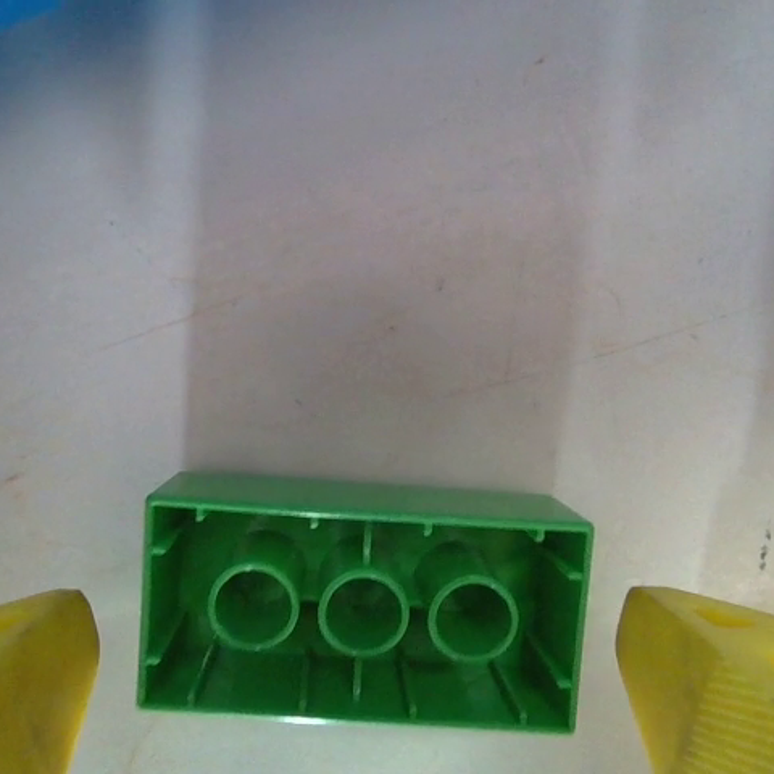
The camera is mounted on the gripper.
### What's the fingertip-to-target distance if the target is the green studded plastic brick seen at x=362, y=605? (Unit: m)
0.008 m

